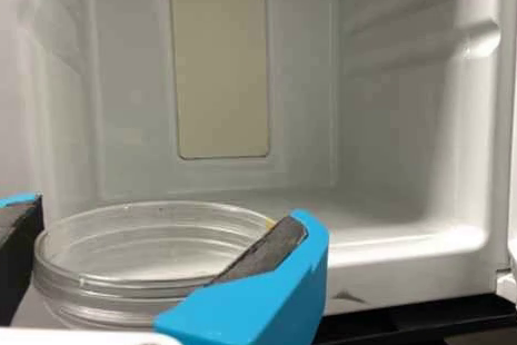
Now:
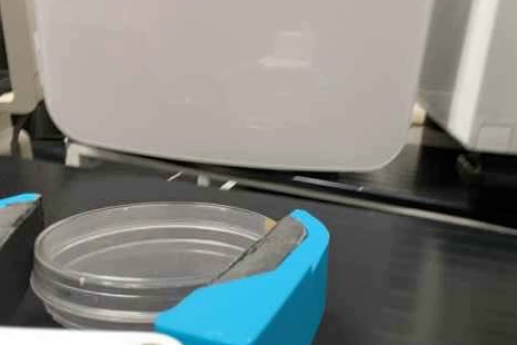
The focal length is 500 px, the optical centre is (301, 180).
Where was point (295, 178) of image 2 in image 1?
out of view
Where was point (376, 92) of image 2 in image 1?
out of view
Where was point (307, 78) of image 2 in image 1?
out of view
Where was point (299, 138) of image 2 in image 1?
out of view
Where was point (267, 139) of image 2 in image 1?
out of view
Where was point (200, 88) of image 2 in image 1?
out of view
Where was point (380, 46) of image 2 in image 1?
out of view
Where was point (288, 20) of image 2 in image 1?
out of view
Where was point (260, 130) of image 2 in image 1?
out of view
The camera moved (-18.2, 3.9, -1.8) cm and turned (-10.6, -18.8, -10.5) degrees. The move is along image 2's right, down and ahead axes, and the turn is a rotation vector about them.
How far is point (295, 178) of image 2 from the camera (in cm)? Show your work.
Match in image 1: out of view, so can't triangulate
Depth by eye ≈ 38.2 cm
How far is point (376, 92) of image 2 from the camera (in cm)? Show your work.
Match in image 1: out of view, so can't triangulate
Depth by eye ≈ 34.8 cm
